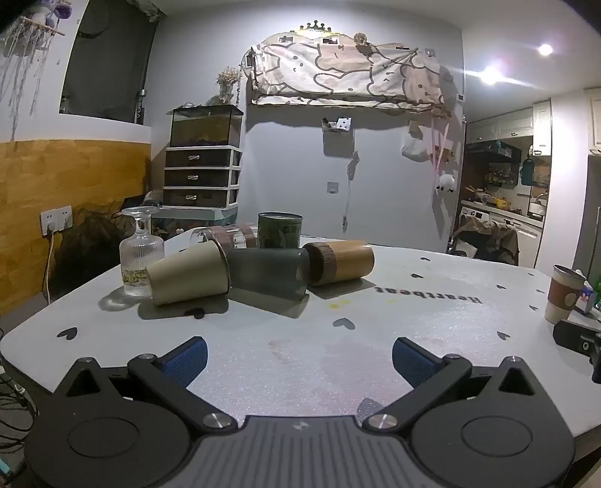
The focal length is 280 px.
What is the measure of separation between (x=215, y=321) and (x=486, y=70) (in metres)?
2.332

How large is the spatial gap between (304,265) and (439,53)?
149.4 cm

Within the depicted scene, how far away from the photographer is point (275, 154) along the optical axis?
4.191 feet

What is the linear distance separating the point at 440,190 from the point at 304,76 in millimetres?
872

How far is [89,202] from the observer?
0.904 metres

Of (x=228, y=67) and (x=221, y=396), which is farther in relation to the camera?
(x=228, y=67)

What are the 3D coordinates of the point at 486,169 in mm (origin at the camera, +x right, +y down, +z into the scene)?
(2464, -1373, 2895)

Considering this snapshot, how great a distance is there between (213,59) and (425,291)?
58.80 inches

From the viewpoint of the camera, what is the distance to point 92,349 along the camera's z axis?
232mm

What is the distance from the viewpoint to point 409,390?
236mm

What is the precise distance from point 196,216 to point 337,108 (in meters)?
0.823

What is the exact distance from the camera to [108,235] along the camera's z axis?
790 mm

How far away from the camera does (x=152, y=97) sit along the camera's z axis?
3.900ft

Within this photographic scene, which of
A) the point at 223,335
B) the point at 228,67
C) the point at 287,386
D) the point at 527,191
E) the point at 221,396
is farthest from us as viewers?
the point at 527,191

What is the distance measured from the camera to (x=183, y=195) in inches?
45.34

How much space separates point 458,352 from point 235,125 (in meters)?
1.252

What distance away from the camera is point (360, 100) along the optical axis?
3.644ft

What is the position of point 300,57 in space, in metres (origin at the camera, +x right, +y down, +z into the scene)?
(0.003, -1.057, 1.073)

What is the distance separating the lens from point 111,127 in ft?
3.108

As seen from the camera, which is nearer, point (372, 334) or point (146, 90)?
point (372, 334)

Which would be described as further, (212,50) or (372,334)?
(212,50)

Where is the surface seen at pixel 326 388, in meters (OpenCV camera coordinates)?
(0.024, 0.103, 0.236)

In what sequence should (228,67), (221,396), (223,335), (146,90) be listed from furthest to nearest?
(146,90)
(228,67)
(223,335)
(221,396)
